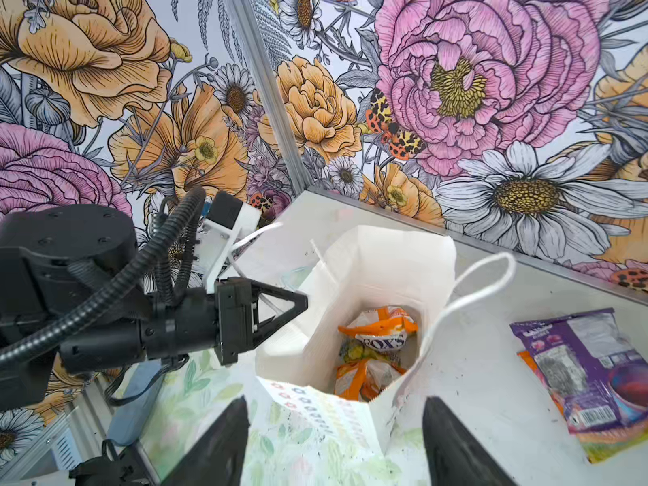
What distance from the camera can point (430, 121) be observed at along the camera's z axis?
1.770 ft

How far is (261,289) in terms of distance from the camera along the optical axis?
0.909ft

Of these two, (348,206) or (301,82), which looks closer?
(301,82)

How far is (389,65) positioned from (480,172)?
0.863 feet

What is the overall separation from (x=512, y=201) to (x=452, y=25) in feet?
1.024

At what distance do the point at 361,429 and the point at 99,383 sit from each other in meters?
0.670

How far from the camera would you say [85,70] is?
0.501 meters

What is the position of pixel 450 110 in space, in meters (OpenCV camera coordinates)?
(0.233, -0.225, 0.502)

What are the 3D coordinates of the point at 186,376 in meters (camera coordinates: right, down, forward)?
(-0.298, 0.272, 0.592)

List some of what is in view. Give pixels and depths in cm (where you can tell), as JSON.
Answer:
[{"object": "purple plastic packet", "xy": [597, 361], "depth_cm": 35.6}, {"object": "white cord handle", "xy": [480, 286]}]

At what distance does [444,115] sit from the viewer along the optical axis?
0.513 m

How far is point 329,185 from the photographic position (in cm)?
89.4

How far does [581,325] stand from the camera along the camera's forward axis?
1.282 feet

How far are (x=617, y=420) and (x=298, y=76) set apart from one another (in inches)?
32.35

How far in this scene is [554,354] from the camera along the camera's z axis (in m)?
0.388

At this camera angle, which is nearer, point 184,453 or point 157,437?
point 184,453

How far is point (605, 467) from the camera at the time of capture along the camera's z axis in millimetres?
338
